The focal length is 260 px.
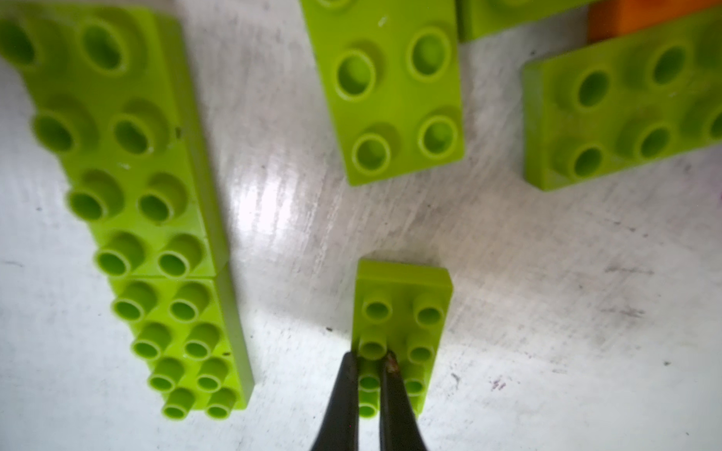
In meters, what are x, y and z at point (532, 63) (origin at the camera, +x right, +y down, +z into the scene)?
(0.044, -0.039, 0.065)

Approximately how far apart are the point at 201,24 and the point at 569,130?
97 millimetres

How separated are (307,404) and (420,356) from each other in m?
0.067

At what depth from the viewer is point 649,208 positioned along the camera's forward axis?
90mm

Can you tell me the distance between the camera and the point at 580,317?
0.111 meters

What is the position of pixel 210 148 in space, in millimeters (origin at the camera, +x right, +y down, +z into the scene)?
(-43, -21, 76)

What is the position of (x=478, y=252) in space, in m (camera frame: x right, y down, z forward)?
(0.044, 0.009, 0.096)

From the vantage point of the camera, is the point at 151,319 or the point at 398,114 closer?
the point at 398,114

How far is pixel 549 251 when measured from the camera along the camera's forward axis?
0.317ft

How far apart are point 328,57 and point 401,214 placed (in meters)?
0.049

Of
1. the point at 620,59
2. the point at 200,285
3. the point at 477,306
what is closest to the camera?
the point at 620,59

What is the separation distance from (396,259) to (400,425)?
4.6cm

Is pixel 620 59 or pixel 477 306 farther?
pixel 477 306

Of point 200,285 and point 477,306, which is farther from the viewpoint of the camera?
point 477,306

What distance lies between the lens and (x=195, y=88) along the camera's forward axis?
70mm

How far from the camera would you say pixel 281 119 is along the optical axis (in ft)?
0.243

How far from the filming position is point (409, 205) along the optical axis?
0.087 metres

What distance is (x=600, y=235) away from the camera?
0.309 ft

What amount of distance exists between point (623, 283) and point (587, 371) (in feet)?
0.167

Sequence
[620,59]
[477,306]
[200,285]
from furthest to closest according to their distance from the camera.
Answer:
[477,306]
[200,285]
[620,59]

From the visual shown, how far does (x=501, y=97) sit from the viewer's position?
7.4 cm

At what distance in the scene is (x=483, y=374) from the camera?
0.405 feet
